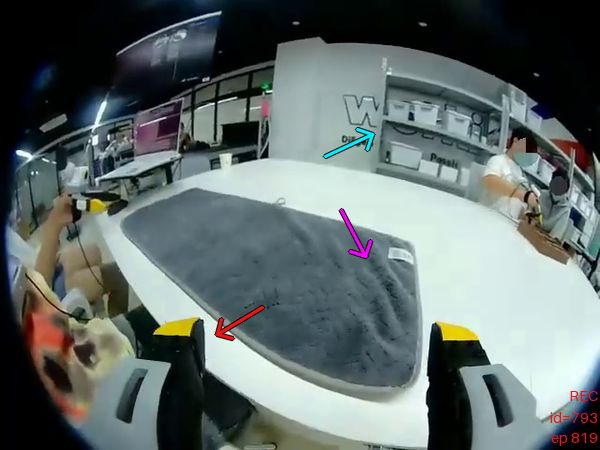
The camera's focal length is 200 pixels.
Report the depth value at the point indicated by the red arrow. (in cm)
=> 18.4 cm
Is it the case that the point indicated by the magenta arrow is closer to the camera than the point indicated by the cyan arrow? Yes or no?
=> Yes
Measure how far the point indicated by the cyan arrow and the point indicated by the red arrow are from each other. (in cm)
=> 286.0 cm
